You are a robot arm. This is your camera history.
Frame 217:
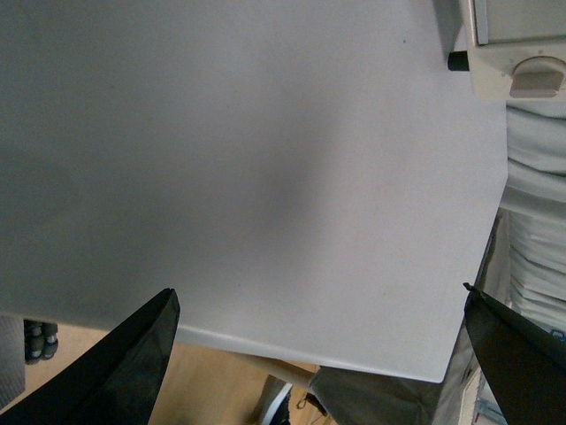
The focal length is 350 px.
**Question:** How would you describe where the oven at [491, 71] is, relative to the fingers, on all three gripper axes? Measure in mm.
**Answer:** Right: 168 millimetres; up: 29 millimetres; forward: 240 millimetres.

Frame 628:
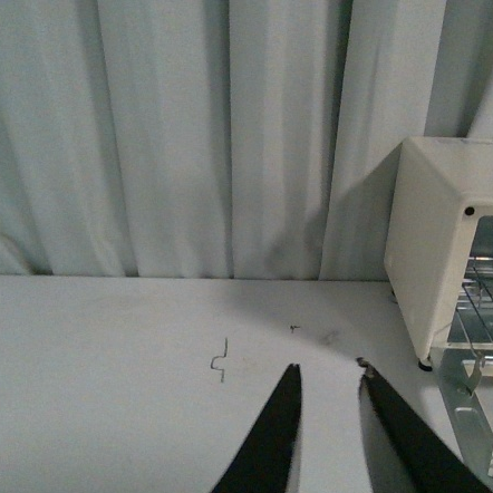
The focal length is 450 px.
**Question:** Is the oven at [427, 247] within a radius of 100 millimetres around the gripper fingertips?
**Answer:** No.

